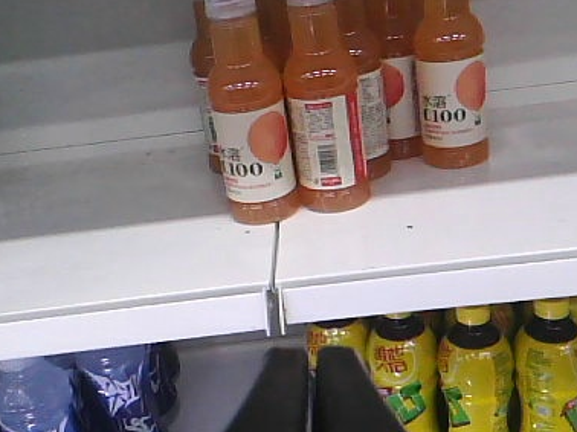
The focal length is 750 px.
### Distance from camera: which is greater, the spot at (115, 93) or the spot at (324, 209)?
the spot at (115, 93)

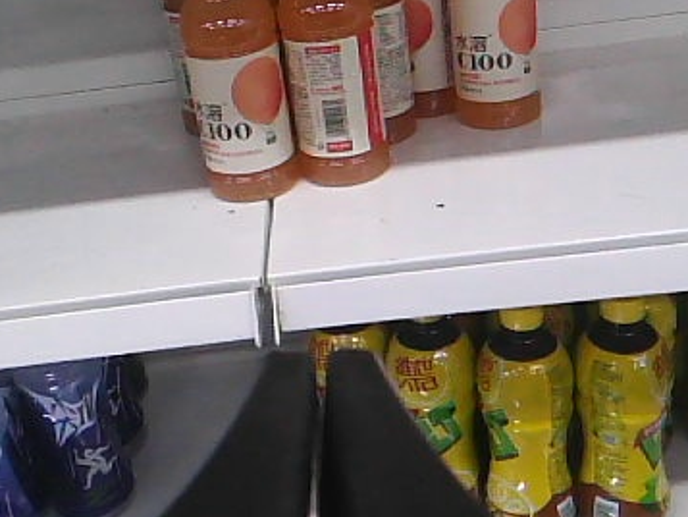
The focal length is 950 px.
### Distance from camera: which is greater, the spot at (147, 307) or the spot at (667, 101)?
the spot at (667, 101)

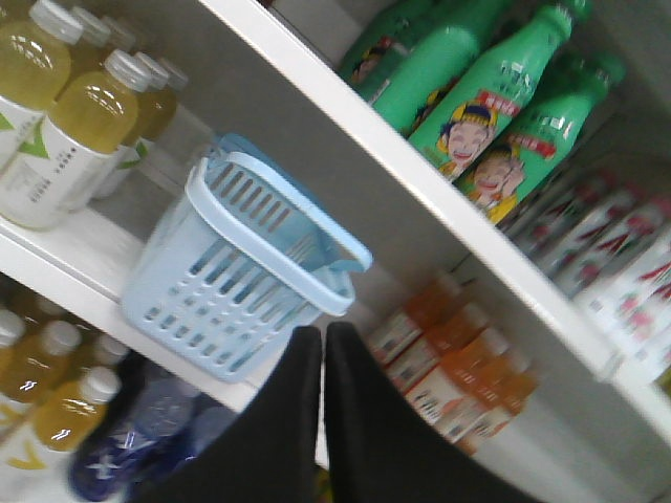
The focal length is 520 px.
### Distance from camera: which is greater, the spot at (265, 472) or the spot at (559, 126)?
the spot at (559, 126)

